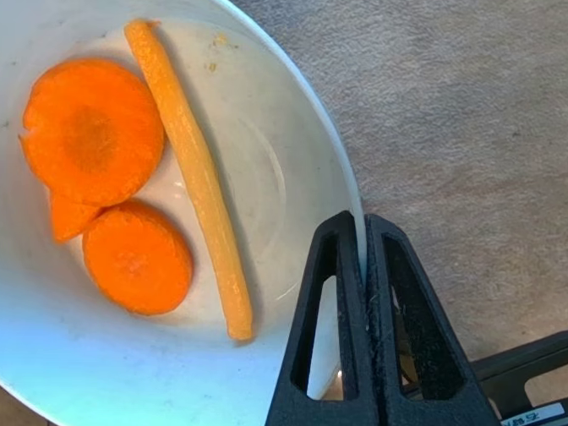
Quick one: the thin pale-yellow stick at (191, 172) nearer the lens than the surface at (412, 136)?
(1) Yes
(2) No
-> 1
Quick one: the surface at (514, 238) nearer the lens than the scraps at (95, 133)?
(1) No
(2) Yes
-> 1
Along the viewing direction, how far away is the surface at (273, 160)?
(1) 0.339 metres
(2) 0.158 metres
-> 2
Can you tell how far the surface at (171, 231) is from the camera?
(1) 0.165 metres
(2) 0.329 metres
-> 1
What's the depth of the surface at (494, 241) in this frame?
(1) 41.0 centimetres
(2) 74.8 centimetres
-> 2
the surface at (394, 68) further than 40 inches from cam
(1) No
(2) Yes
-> 1
